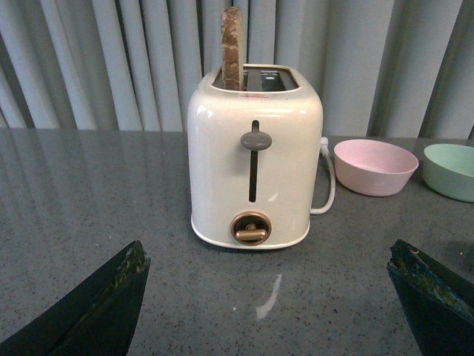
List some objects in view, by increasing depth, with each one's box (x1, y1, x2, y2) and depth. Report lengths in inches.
1. white toaster: [187, 65, 323, 249], 9.8 in
2. bread slice: [221, 7, 244, 90], 11.7 in
3. green bowl: [423, 144, 474, 202], 15.8 in
4. pink bowl: [334, 139, 418, 197], 19.5 in

